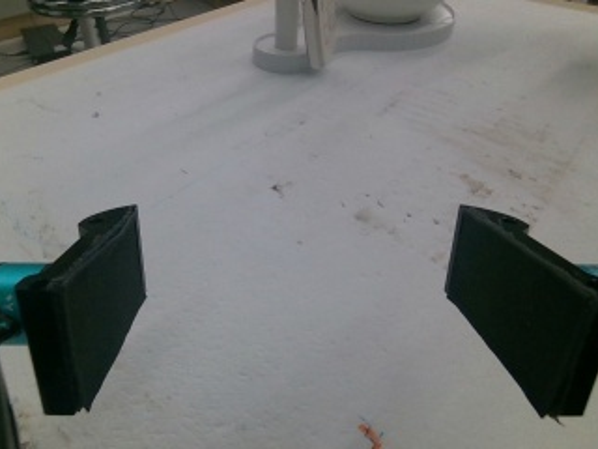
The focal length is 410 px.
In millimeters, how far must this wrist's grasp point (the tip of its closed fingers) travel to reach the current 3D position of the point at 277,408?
68

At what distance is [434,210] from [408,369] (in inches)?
3.96

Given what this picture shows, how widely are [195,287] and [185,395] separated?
5.0 cm

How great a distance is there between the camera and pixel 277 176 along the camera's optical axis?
0.246 meters

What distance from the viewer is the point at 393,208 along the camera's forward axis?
0.759 feet

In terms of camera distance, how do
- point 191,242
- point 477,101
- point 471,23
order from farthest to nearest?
point 471,23, point 477,101, point 191,242

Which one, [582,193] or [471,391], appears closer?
[471,391]

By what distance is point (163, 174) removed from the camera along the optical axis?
0.241 m

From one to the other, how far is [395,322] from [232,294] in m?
0.072

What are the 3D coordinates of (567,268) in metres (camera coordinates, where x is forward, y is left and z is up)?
(0.076, -0.047, -0.008)

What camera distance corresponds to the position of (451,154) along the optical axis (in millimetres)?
274

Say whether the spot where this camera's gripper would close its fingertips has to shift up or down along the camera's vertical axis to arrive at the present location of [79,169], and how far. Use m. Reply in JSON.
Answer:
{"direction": "up", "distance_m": 0.042}

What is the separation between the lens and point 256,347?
16.4 centimetres

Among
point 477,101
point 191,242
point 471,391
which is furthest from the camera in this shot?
point 477,101

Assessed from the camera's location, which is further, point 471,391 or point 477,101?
point 477,101

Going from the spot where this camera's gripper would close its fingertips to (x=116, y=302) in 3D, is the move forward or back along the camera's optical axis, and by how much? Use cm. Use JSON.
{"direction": "back", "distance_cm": 3.2}

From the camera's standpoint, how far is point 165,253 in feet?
0.641

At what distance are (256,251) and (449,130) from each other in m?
0.177

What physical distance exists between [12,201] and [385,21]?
362 mm

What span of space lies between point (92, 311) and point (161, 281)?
4.53 inches

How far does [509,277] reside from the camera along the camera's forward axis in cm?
8.6

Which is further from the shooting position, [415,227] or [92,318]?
[415,227]

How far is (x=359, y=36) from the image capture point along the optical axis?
1.275 ft

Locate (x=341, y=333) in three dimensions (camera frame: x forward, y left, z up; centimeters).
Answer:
(17.1, -1.7, -4.6)

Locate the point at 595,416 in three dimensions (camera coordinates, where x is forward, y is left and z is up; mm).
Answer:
(156, -106, -69)

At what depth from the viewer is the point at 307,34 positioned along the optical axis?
319 millimetres

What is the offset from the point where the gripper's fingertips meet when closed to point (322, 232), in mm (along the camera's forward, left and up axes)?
(100, -13, 3)
